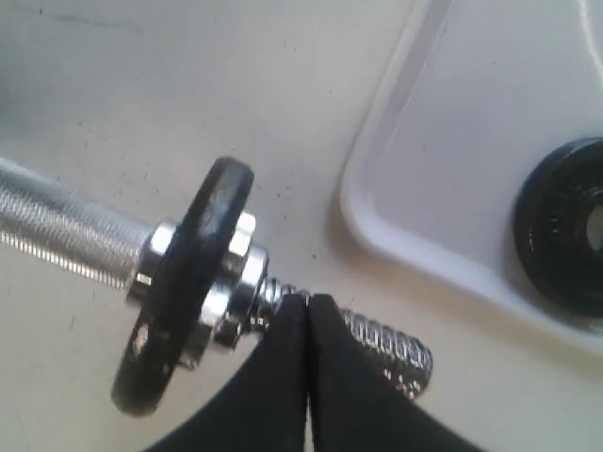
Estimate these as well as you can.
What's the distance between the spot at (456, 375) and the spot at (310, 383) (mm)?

About 167mm.

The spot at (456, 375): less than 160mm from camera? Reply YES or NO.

NO.

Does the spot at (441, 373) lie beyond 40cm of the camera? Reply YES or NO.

NO.

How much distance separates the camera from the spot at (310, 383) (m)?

About 0.094m.

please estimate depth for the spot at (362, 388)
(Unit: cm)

About 7.5cm.

